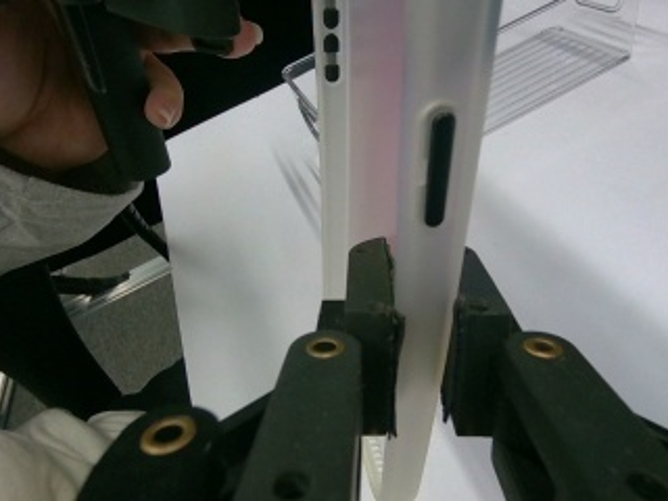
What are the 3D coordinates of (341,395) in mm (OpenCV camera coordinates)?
(1, 20, 62)

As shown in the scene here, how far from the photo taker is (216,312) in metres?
0.31

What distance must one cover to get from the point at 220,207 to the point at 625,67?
1.114 ft

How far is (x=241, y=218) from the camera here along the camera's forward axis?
0.37 meters

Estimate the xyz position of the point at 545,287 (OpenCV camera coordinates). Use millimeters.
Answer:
(113, 19, 232)

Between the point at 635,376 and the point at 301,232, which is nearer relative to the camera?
the point at 635,376

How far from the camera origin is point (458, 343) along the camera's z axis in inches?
3.06

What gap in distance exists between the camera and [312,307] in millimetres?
281

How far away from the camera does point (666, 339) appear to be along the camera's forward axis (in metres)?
0.19

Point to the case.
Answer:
[420,157]

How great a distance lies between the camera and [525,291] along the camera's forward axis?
0.23 m

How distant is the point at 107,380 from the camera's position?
1.727ft

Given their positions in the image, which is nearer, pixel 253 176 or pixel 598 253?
pixel 598 253

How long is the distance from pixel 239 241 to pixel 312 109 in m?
0.11

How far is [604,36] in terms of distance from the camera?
360 millimetres

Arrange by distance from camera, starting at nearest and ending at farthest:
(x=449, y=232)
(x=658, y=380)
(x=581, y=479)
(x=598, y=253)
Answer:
1. (x=581, y=479)
2. (x=449, y=232)
3. (x=658, y=380)
4. (x=598, y=253)

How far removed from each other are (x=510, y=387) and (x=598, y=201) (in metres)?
0.23
